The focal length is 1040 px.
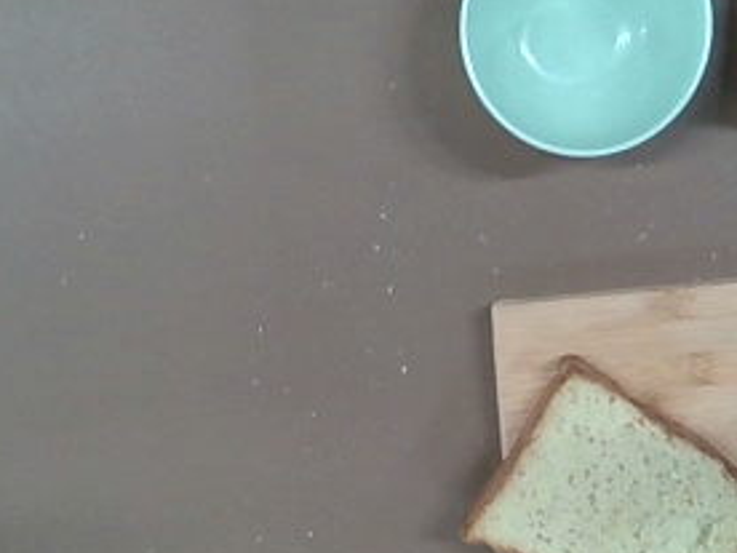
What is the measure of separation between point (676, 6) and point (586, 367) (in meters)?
0.188

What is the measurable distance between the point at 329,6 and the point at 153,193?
13.6 centimetres

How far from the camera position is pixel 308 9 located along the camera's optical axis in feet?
1.788

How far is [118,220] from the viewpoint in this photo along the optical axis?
0.565 meters

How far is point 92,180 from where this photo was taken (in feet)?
1.845

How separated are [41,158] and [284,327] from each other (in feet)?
0.510

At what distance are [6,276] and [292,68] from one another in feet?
0.625

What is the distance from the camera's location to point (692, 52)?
0.488 m

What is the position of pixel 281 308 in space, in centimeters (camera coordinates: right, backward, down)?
(-4.6, -56.8, 1.8)

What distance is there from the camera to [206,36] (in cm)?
54.9

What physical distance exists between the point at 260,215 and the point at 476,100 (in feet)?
0.427

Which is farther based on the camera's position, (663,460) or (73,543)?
(73,543)

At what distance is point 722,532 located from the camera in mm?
540

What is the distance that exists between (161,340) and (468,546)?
207 mm

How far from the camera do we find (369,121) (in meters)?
0.551

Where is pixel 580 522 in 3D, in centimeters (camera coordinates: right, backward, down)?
(11.4, -54.2, 13.2)

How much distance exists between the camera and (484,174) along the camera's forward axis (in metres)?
0.553

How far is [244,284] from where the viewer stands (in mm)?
567

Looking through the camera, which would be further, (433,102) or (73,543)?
(73,543)

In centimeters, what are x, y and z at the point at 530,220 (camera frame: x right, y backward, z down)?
(8.8, -55.5, -3.0)

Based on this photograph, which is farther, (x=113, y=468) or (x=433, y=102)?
(x=113, y=468)
